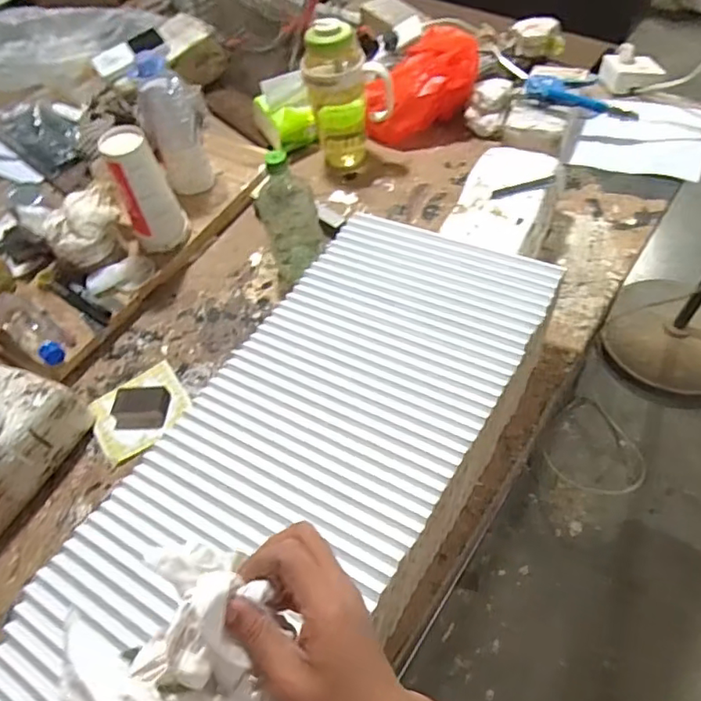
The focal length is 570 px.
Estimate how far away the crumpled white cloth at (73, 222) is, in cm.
80.6
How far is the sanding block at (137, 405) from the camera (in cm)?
72.0
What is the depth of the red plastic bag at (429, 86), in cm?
94.3
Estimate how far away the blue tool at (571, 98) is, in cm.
90.0
